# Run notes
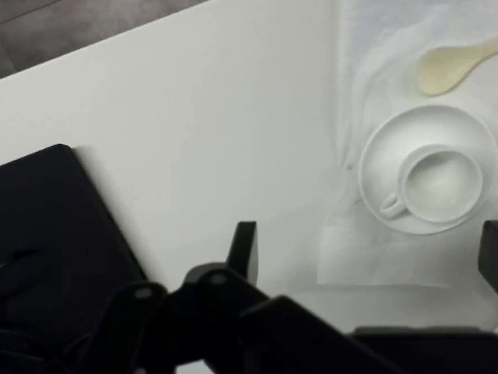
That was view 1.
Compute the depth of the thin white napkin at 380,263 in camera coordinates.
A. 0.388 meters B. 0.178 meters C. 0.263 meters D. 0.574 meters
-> A
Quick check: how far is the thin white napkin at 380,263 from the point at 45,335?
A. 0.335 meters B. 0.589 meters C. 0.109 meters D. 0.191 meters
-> A
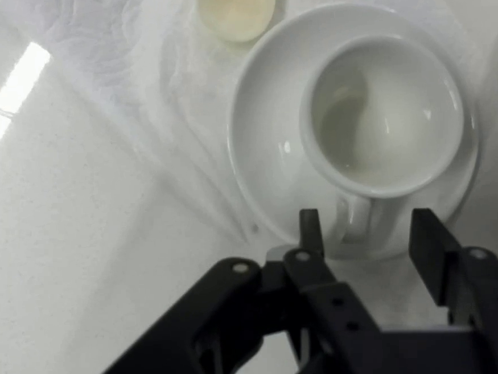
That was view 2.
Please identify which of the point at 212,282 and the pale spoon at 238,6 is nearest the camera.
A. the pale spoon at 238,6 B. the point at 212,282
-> B
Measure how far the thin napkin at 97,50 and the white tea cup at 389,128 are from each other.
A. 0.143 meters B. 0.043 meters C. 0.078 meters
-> A
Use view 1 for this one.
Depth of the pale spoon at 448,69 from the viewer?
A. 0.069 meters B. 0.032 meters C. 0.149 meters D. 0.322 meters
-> D
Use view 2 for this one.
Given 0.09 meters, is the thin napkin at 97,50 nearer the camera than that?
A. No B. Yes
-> A
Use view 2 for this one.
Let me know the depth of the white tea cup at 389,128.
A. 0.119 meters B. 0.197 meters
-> B
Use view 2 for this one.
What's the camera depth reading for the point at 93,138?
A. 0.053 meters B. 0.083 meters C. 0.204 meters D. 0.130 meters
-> C
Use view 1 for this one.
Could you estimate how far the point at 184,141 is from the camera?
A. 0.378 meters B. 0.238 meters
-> A
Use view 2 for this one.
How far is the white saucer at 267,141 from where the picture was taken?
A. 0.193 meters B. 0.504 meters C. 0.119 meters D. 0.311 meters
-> A
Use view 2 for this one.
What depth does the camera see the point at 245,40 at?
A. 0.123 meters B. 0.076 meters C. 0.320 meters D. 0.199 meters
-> D
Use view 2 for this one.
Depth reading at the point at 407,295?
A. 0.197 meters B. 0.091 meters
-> A
